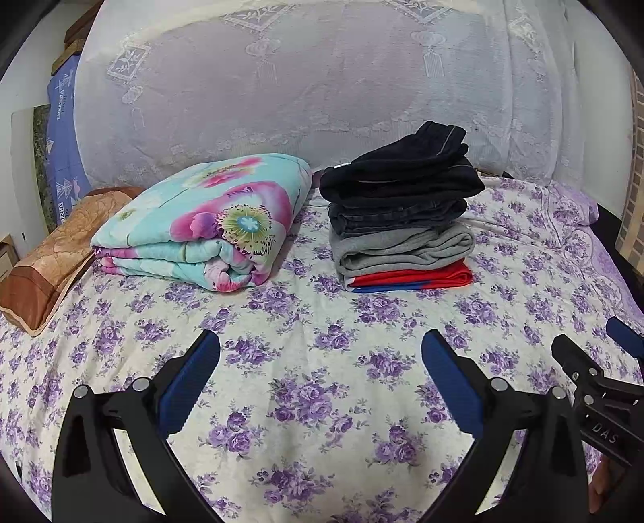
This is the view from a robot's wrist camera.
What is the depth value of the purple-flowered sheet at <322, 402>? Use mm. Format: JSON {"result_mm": 229}
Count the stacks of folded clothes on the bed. There is one stack of folded clothes.
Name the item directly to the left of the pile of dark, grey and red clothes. A folded floral blanket
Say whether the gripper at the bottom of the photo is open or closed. Open
